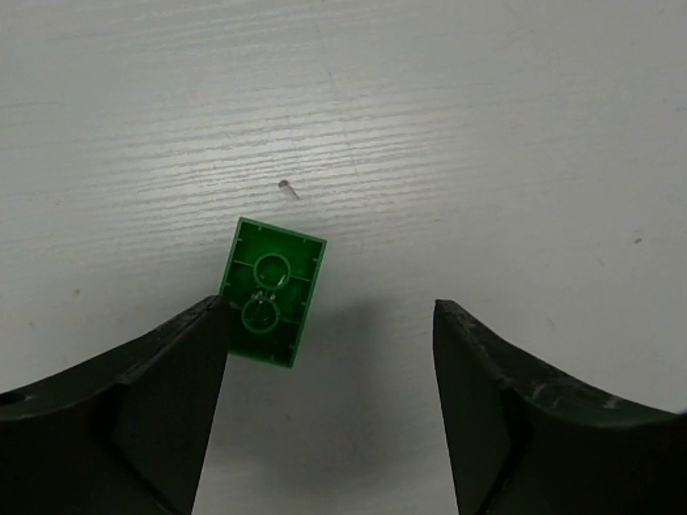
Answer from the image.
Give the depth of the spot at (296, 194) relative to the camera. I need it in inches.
7.9 in
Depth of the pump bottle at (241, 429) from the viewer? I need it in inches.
Not in the image
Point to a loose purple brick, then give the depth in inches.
Loose purple brick not found
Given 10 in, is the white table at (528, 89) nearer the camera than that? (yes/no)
Yes
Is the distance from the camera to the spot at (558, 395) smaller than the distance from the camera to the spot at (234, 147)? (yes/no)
Yes
